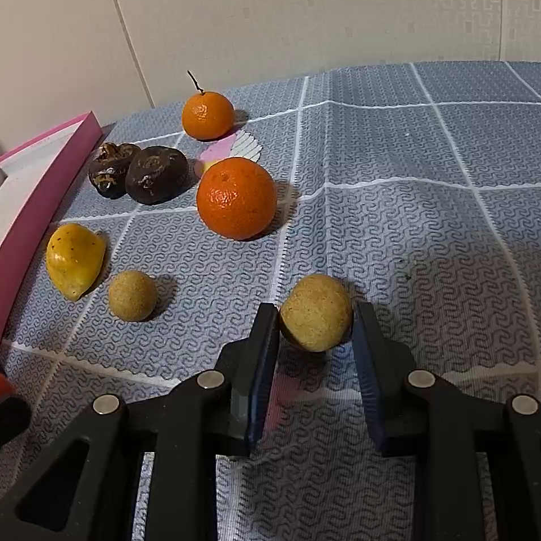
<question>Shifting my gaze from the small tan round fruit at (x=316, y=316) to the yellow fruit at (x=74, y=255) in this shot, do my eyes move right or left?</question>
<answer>left</answer>
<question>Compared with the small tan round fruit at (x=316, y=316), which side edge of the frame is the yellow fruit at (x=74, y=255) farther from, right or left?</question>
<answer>right</answer>
